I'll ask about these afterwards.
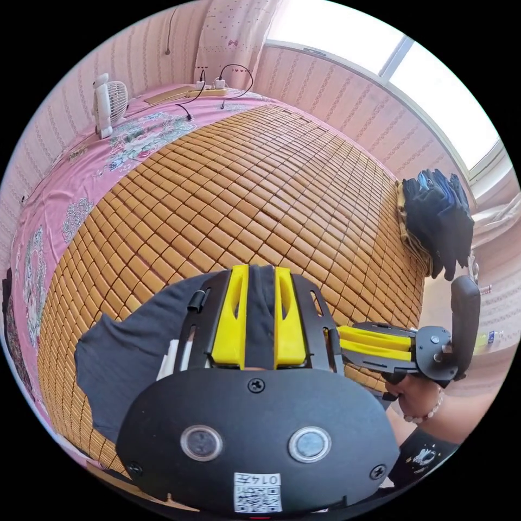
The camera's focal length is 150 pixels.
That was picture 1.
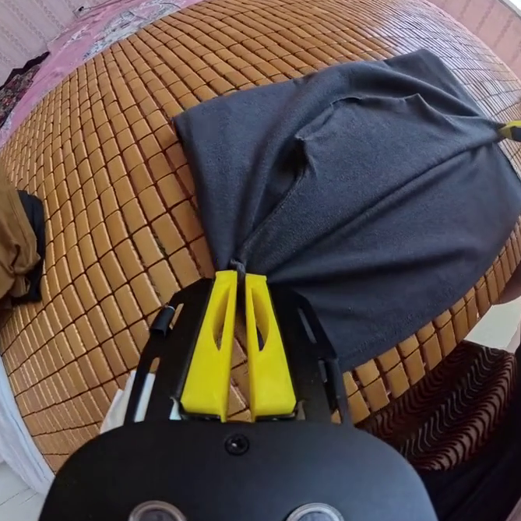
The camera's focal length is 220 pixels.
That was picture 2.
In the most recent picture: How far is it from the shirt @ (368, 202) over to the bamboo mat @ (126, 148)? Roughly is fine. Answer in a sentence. distance from the shirt @ (368, 202) to the bamboo mat @ (126, 148) is roughly 0.29 m
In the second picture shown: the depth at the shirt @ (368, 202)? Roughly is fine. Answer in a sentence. The distance between the camera and the shirt @ (368, 202) comes out to 0.19 m.
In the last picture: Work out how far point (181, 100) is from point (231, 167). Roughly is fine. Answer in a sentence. The direct distance between point (181, 100) and point (231, 167) works out to 0.15 m.
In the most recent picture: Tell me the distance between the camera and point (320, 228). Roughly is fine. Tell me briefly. The depth of point (320, 228) is 0.18 m.
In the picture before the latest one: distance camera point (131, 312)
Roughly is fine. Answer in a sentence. The distance between the camera and point (131, 312) comes out to 0.17 m.
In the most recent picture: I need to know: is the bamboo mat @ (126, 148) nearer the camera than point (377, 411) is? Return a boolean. false
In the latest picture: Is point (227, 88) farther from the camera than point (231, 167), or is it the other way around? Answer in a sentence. In terms of distance to the camera, between point (227, 88) and point (231, 167) the larger belongs to point (227, 88).
